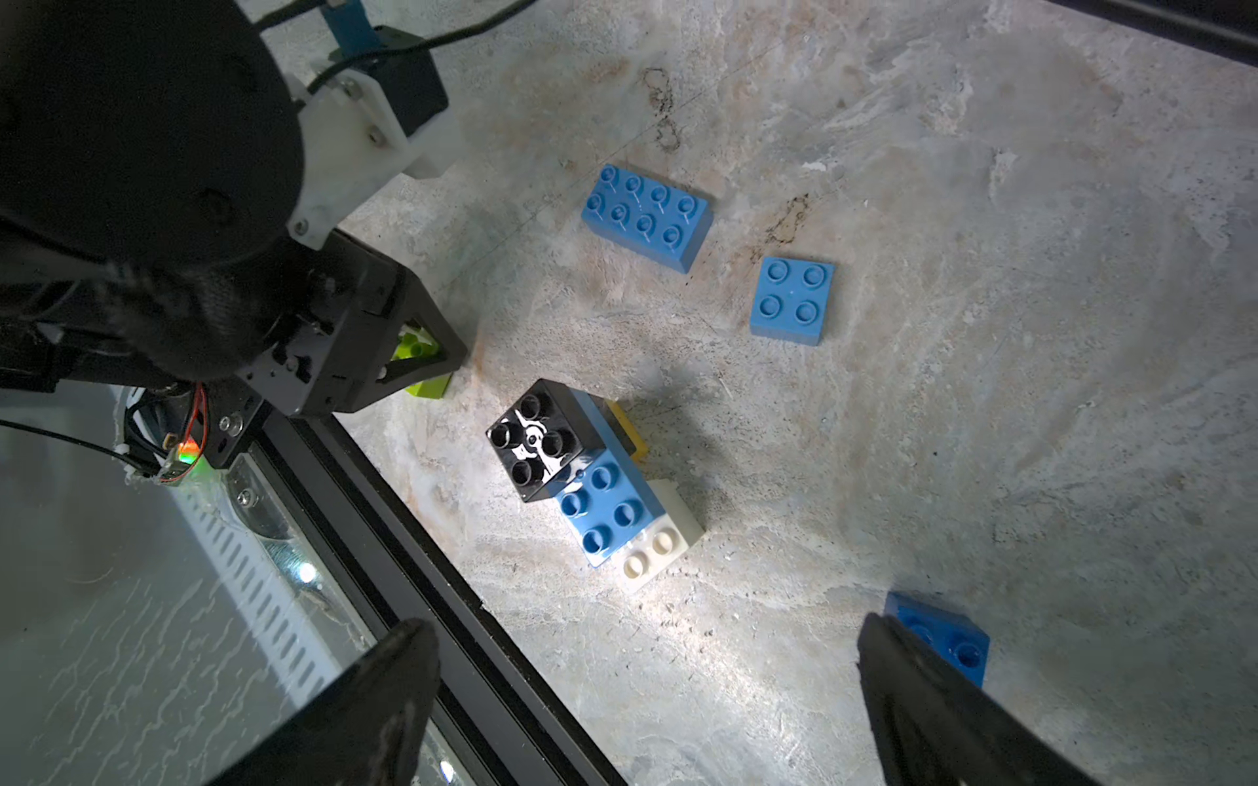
Distance of the square blue brick seen at (790, 299) relative to the black brick seen at (534, 439)? Round it. Use a full sentence.
The vector from the black brick seen at (534, 439) to the square blue brick seen at (790, 299) has a length of 13 cm.
Before I do anything, I need to know how wide the square blue brick seen at (790, 299) is. Round it. Use a full sentence.
To grasp the square blue brick seen at (790, 299), the gripper must open about 3 cm.
What's the range from the camera to the white brick seen at (663, 544)? Round it. Use a full sentence.
From the lens, the white brick seen at (663, 544) is about 20 cm away.
Please report the distance between the lens and the black brick seen at (534, 439). Round it. Use a full sentence.
Along the camera's viewing axis, the black brick seen at (534, 439) is 17 cm out.
the square blue brick seen at (790, 299) or the long blue brick seen at (607, 507) nearer to camera
Use a full sentence.
From the camera's viewpoint, the closer of the square blue brick seen at (790, 299) and the long blue brick seen at (607, 507) is the long blue brick.
